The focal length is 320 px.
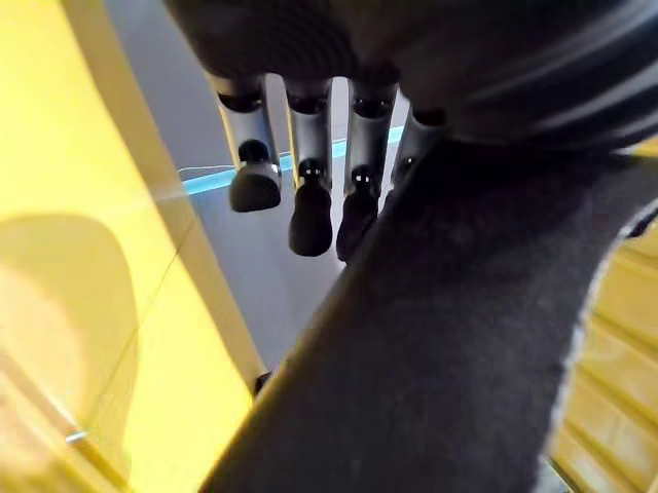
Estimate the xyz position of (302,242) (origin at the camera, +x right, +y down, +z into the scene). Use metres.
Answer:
(-0.014, -0.009, 0.137)

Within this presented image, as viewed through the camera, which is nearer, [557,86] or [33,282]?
[557,86]

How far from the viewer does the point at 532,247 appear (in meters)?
0.054

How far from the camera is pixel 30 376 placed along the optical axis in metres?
0.149

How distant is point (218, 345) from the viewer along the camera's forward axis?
0.476 m

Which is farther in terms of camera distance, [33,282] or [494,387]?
[33,282]

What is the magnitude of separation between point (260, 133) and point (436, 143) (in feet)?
0.240

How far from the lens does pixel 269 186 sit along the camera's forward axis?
0.135 metres

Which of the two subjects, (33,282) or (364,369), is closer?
(364,369)

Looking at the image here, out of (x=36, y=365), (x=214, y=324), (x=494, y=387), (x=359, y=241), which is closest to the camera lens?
(x=494, y=387)

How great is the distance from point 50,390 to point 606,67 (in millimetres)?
228

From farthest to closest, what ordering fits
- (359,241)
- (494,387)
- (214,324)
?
(214,324)
(359,241)
(494,387)

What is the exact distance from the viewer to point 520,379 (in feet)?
0.152

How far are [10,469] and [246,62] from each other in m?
0.209

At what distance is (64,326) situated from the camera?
7.02 inches

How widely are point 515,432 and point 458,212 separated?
0.121 feet

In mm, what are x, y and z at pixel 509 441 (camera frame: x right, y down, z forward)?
(23, 23, 43)

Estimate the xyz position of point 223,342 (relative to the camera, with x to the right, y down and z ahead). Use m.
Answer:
(-0.173, 0.120, 0.497)

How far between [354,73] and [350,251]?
0.176ft

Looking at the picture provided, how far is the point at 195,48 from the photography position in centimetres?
5.9

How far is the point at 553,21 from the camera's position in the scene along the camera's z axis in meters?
0.042

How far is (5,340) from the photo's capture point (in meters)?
0.140
